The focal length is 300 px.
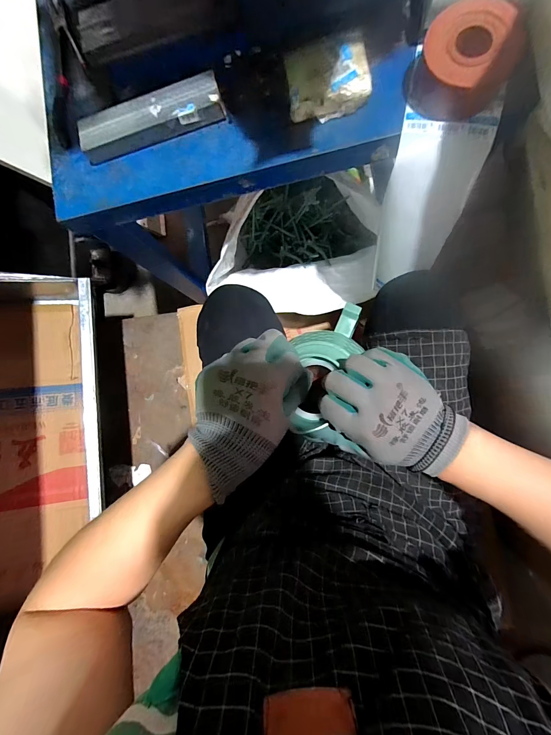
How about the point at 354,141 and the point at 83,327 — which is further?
the point at 83,327

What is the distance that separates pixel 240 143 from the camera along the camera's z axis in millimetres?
413

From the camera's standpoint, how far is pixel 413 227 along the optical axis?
17.45 inches

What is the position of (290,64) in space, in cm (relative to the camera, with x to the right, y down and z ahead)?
(2.0, -38.5, 38.8)

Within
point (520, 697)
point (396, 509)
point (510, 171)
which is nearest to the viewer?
point (520, 697)

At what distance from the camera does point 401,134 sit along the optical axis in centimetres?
37.9

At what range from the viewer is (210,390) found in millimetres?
263

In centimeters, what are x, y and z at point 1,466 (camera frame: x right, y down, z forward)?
(-72.3, 26.0, 80.3)

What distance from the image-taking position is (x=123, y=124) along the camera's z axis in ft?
1.341

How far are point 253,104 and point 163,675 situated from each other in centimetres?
59.7

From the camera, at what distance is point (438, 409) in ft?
0.913

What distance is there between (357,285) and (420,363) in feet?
1.339

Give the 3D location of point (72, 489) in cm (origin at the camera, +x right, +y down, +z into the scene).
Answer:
(-56.0, 33.6, 84.0)

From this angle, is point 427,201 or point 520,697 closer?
point 520,697

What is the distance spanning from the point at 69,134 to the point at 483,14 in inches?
21.35

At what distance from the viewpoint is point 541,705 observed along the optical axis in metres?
0.193

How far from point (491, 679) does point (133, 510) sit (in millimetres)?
281

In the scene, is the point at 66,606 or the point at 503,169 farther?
the point at 503,169

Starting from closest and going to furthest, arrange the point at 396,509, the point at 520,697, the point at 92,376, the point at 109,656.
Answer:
the point at 520,697, the point at 109,656, the point at 396,509, the point at 92,376

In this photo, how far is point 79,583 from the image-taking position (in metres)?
0.254

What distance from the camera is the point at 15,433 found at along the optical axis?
31.91 inches

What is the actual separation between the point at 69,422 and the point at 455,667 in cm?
94.8

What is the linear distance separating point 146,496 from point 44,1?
0.748 m
